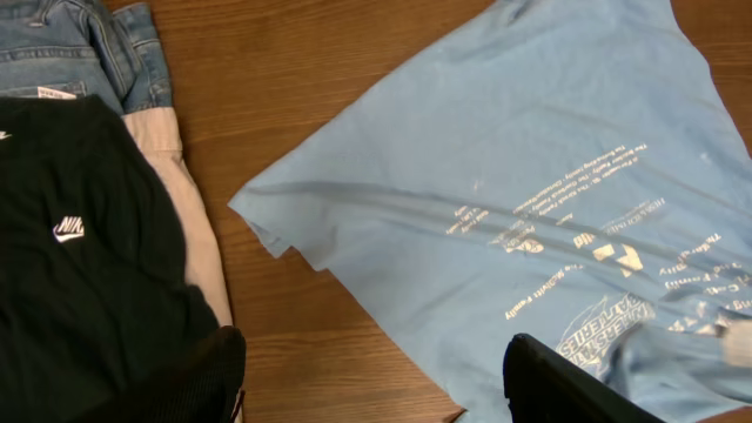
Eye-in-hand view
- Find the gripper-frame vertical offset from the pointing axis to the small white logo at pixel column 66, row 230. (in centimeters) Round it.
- The TCP, moving up or down in the gripper's own frame to center on the small white logo at pixel column 66, row 230, needs to go 9 centimeters down.
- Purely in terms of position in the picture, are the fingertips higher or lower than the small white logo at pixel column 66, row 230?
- In the picture, the fingertips appear lower than the small white logo at pixel column 66, row 230.
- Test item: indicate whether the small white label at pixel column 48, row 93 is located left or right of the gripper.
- Pretty sure it's left.
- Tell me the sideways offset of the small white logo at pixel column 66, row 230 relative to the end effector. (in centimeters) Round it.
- That's 28 centimeters to the left.
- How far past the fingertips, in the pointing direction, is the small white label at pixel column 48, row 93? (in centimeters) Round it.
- The small white label at pixel column 48, row 93 is 29 centimeters ahead.
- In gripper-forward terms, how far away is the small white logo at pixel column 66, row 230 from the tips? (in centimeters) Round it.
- Looks like 22 centimeters.
